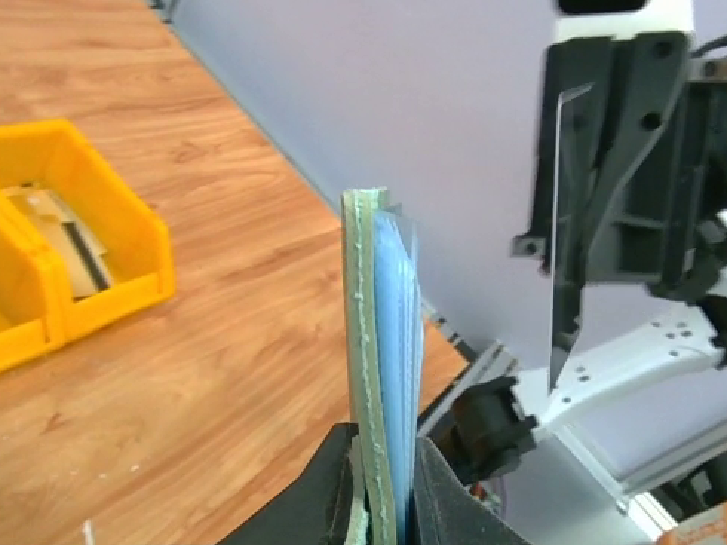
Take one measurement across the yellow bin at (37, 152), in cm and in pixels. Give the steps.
Actual span ≈ 18.5 cm
Edge pixels: (16, 125), (134, 310)
Span in pixels = √((134 - 16)² + (310 - 125)²) = 219 px
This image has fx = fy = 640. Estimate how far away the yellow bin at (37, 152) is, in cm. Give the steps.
Distance = focal length · actual span / span in pixels = 640 · 18.5 / 219 = 54.1 cm
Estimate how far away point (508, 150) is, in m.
0.847
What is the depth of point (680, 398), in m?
0.872
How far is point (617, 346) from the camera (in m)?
0.629
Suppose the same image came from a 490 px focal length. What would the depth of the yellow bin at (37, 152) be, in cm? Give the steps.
Distance = focal length · actual span / span in pixels = 490 · 18.5 / 219 = 41.4 cm
